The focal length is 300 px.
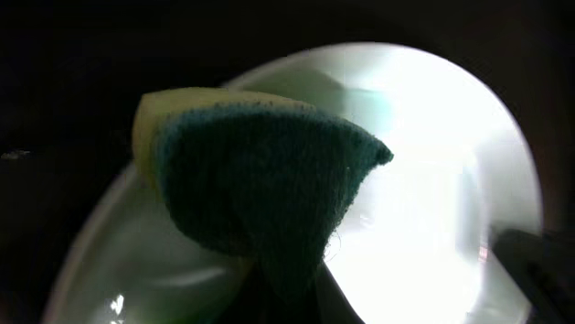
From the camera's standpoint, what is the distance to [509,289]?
0.462 feet

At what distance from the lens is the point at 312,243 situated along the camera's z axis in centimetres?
7.7

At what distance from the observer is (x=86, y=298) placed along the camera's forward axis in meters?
0.09

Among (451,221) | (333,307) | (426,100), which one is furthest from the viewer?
(451,221)

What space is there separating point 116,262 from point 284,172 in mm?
59

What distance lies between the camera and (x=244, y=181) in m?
0.07

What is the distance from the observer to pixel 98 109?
0.268 feet

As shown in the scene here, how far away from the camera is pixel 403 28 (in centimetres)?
11.4

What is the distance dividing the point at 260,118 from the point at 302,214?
0.086 feet

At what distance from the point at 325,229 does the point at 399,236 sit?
0.196 feet

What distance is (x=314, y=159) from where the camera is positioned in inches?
2.97

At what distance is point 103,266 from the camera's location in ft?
0.29

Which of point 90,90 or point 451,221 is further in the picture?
point 451,221

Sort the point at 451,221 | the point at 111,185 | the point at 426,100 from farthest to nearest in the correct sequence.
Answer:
the point at 451,221 > the point at 426,100 > the point at 111,185

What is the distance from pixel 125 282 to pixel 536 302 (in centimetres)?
16.3

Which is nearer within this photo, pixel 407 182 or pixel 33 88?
pixel 33 88

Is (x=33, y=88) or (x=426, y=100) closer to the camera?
(x=33, y=88)

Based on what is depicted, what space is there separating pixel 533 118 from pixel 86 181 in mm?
201

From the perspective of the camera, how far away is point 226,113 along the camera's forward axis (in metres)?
0.07

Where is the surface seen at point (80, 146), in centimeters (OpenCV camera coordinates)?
(-5.7, -0.4, 8.2)

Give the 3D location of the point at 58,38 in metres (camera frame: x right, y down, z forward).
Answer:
(-0.059, -0.031, 0.076)

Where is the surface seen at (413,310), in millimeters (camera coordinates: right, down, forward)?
(57, 68, 133)

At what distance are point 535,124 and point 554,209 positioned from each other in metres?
0.06
